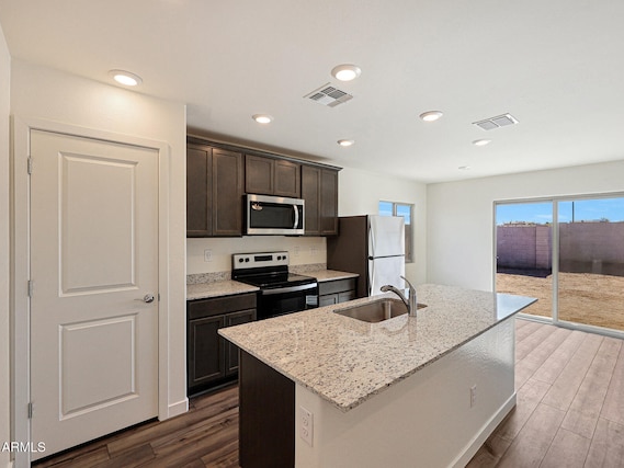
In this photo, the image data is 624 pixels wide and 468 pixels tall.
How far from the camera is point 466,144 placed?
333 centimetres

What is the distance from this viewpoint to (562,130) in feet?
9.31

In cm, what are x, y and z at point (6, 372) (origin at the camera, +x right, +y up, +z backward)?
(-166, -75, -165)

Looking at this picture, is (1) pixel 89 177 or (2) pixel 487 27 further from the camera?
(1) pixel 89 177

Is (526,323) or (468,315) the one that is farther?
(526,323)

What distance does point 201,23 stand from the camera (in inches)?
57.9

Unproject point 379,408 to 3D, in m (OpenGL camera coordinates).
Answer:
(0.29, -0.74, -1.26)

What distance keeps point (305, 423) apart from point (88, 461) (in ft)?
5.66

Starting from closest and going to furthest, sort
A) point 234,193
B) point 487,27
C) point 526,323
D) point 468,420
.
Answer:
1. point 487,27
2. point 468,420
3. point 234,193
4. point 526,323

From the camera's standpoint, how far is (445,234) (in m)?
5.79

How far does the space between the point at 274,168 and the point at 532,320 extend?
470cm

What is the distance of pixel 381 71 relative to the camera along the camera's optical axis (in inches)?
73.3

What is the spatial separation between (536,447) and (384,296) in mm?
1391

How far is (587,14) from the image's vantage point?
52.8 inches

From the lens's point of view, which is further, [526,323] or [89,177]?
[526,323]

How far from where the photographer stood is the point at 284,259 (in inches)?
154

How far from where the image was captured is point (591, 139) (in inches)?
122

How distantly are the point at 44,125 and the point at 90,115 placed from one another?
0.85 feet

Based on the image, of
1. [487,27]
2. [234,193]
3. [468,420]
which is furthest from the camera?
[234,193]

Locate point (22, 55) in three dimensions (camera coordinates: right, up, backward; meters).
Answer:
(-1.65, 1.02, -1.74)

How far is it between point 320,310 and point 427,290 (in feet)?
3.75

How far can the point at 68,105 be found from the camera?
1.93 meters

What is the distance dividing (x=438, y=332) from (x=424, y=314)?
14.3 inches
